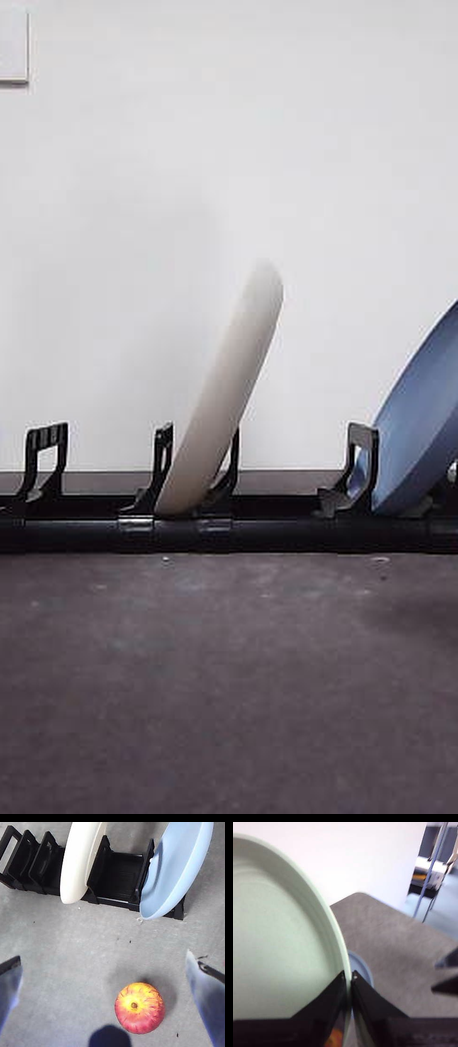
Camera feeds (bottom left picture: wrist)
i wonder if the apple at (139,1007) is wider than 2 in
Yes.
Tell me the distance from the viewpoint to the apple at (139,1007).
About 0.345 m.
